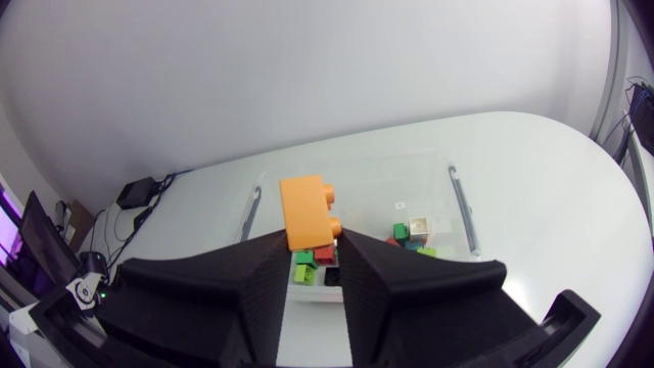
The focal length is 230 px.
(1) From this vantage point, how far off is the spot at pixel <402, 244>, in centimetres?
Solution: 36.7 cm.
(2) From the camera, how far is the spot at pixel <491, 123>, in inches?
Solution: 20.5 in.
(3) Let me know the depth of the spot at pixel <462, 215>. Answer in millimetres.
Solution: 227 mm.
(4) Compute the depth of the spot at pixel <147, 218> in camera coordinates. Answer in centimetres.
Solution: 67.5 cm.
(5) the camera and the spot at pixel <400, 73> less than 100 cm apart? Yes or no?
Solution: Yes.
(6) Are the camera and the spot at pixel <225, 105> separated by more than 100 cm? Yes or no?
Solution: No.
